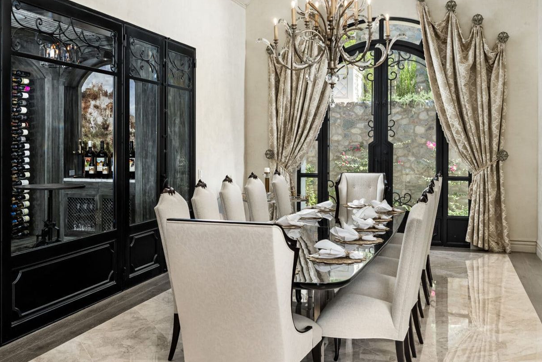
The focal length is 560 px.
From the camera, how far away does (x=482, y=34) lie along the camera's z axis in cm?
661

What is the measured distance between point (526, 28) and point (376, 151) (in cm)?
225

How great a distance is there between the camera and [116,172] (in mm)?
4776

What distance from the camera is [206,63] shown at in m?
6.46

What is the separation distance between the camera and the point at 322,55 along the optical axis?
4.18 metres

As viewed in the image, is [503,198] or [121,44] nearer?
[121,44]

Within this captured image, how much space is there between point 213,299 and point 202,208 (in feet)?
5.07

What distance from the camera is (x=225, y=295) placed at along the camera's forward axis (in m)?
2.44

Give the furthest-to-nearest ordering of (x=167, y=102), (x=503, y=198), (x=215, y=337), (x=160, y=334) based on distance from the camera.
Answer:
(x=503, y=198), (x=167, y=102), (x=160, y=334), (x=215, y=337)

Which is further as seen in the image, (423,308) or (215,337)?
(423,308)

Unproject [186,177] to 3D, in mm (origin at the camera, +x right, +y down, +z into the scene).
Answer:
(-909, -37, 6068)

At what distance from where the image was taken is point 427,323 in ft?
13.6

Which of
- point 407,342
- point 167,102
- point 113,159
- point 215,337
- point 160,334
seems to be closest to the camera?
point 215,337

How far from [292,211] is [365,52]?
9.28 feet

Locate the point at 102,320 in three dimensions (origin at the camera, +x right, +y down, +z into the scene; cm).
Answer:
(-125, 102, 420)

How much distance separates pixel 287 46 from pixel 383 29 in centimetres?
125

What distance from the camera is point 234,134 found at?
24.0ft

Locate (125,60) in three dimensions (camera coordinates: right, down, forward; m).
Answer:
(-1.27, -1.05, 4.80)

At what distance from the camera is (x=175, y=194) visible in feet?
11.3

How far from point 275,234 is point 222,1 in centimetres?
524

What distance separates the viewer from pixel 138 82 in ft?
16.5

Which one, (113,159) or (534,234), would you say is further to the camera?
(534,234)

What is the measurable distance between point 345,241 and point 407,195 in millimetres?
3905
